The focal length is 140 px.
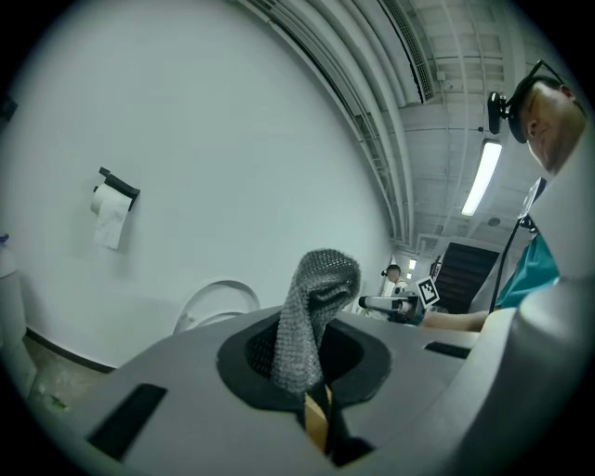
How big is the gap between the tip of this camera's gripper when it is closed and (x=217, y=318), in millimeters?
411

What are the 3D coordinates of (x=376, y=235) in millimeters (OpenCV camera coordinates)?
(1343, -10, 2190)

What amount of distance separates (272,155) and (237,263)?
645 mm

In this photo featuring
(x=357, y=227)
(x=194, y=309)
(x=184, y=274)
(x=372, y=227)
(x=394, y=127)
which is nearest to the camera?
(x=194, y=309)

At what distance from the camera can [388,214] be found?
251.3 centimetres

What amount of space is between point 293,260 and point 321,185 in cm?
62.2

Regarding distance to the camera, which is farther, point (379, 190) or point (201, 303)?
point (379, 190)

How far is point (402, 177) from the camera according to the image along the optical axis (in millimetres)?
1490

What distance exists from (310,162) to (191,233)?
0.875 metres

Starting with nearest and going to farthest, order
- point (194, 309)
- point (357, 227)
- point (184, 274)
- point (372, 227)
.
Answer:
point (194, 309)
point (184, 274)
point (357, 227)
point (372, 227)

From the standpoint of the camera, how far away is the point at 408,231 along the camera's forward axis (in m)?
2.419

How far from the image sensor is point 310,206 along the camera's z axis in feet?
3.369

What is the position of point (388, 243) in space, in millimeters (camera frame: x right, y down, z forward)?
(2091, 158, 2878)

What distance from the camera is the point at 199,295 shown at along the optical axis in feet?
1.293

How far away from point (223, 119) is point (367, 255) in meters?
2.316

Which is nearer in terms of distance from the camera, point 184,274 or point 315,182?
point 184,274

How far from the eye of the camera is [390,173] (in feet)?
4.759

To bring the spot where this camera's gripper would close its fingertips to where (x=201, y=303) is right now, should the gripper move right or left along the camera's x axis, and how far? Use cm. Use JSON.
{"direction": "left", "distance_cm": 33.6}

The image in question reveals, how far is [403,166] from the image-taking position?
1290 millimetres

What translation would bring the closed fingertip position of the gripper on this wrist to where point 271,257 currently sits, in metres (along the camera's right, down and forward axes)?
(-0.164, 0.078, 0.758)

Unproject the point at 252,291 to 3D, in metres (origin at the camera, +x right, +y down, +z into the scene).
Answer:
(-0.181, 0.226, 0.538)

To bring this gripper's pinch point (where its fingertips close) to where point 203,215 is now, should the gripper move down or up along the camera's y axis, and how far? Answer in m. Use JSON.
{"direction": "up", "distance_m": 0.149}

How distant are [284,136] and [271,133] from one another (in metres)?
0.089

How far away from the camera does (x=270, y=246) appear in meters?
0.846

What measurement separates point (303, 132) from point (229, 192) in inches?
26.78

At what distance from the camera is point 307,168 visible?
0.936 m

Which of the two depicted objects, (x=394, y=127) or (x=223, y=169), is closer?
(x=223, y=169)
